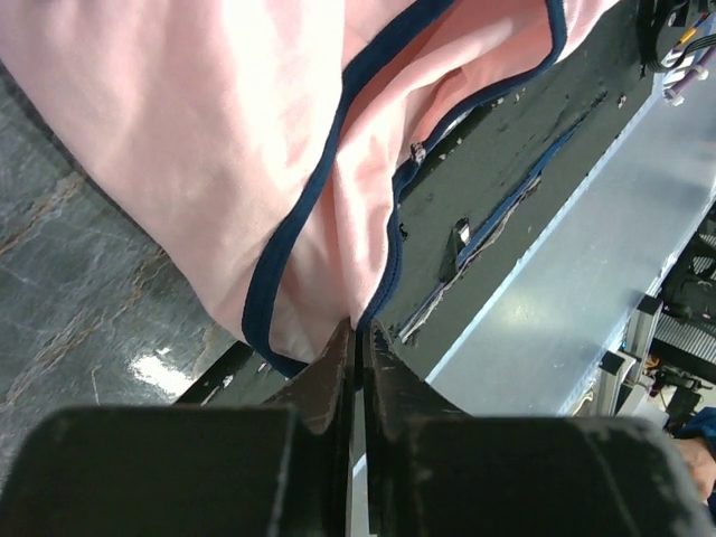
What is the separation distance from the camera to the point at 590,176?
1.028ft

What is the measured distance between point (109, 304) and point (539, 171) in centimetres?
22.9

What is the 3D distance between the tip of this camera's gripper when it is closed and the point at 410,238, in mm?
63

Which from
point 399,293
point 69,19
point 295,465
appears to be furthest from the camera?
point 399,293

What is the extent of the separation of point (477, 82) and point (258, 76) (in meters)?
0.080

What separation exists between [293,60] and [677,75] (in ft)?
1.286

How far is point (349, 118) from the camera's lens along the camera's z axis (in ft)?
0.432

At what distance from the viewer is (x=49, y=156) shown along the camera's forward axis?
3.78 inches

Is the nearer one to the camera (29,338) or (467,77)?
(29,338)

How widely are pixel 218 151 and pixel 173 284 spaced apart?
48 mm

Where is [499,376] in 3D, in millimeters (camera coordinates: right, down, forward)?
(108, 84, 348)

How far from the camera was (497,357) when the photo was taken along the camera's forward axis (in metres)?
0.328

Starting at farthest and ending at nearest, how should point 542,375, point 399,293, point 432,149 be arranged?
point 542,375 > point 399,293 > point 432,149

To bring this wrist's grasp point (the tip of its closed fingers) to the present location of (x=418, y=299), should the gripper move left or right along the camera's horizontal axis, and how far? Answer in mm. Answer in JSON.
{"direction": "right", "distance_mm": 29}

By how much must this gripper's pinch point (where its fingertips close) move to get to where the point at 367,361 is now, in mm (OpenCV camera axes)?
(2, 3, -48)

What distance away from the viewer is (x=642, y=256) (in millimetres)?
537

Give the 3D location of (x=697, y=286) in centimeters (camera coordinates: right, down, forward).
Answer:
(231.5, 11.5, 301.3)

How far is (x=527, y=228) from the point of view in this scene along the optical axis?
0.274 m

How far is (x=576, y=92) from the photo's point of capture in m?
0.254

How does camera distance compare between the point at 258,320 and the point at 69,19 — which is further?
the point at 258,320

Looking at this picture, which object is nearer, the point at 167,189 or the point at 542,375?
the point at 167,189

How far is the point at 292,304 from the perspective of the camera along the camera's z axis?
14.0cm

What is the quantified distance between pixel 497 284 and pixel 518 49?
0.545ft

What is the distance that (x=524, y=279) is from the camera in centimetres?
30.3

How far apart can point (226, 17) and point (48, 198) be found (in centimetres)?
5.7

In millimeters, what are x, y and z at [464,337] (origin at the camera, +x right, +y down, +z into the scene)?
(63, 42, 273)

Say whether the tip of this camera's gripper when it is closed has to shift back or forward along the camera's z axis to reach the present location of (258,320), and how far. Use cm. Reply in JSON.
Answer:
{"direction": "back", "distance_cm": 2.1}
